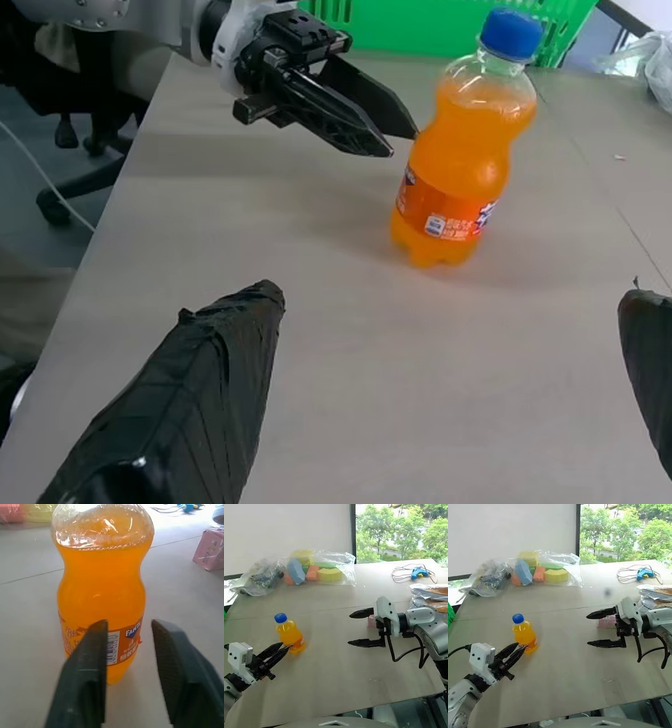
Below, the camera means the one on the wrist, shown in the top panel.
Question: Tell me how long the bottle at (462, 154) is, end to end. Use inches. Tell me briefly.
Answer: 6.1 inches or so.

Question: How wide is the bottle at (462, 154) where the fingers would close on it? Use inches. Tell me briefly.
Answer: Just about 1.9 inches.

